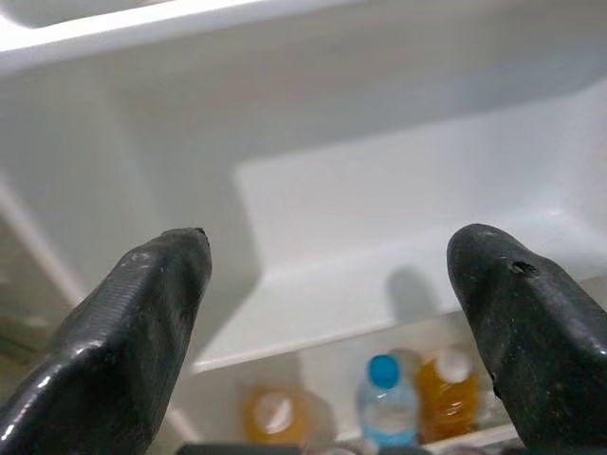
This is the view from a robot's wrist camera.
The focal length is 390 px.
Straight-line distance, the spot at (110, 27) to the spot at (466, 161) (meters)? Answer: roughly 0.233 metres
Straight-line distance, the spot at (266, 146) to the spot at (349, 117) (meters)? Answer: roughly 0.055 metres
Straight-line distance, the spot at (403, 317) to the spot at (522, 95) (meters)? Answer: roughly 0.167 metres
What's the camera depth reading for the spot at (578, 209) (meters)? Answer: roughly 0.290 metres
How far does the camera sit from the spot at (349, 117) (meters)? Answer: roughly 0.242 metres
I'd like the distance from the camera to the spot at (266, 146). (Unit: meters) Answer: roughly 0.247 metres
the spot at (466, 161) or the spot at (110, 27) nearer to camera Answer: the spot at (110, 27)
